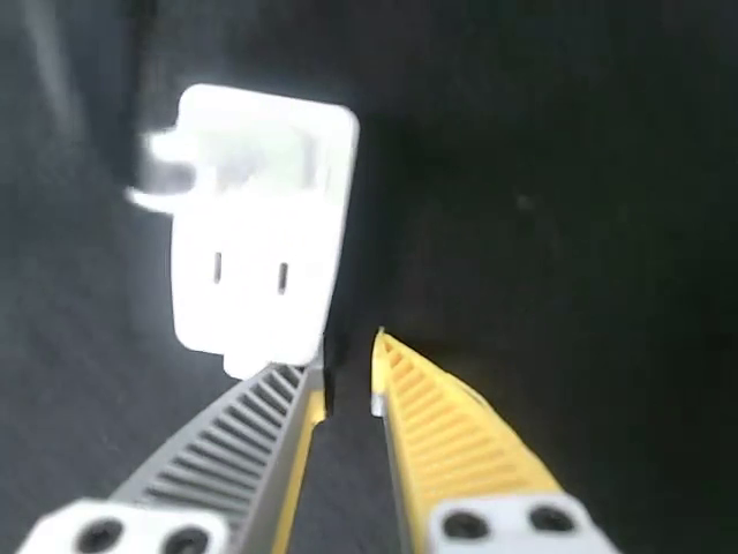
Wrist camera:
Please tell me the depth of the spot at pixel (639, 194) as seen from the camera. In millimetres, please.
The camera is 110 mm from the spot at pixel (639, 194).
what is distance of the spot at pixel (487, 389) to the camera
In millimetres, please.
I'd say 124 mm.
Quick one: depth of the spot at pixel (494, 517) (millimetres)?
Looks like 69 mm.
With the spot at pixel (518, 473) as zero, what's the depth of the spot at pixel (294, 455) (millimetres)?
Approximately 22 mm.
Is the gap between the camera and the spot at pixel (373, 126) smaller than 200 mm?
Yes
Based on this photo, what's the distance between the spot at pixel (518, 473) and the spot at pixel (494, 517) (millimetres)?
roughly 14 mm
